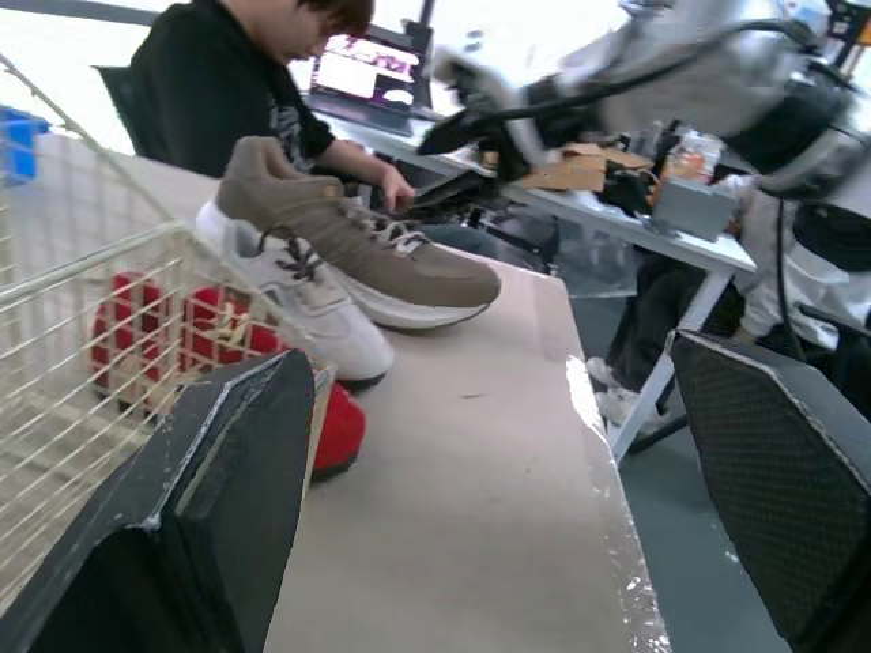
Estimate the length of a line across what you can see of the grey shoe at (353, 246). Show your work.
Actual size ≈ 23.4 cm
Endpoints: (226, 172), (472, 316)
Size in pixels = sqrt((472 - 226)^2 + (316 - 172)^2) = 285 px
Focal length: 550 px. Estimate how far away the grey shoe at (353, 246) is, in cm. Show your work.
Depth = focal length * actual size / size in pixels = 550 * 23.4 / 285 = 45.2 cm
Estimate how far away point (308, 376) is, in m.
0.096
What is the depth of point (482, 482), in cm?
33.4
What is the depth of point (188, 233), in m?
0.201
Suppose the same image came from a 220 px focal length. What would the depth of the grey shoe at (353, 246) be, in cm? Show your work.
Depth = focal length * actual size / size in pixels = 220 * 23.4 / 285 = 18.1 cm
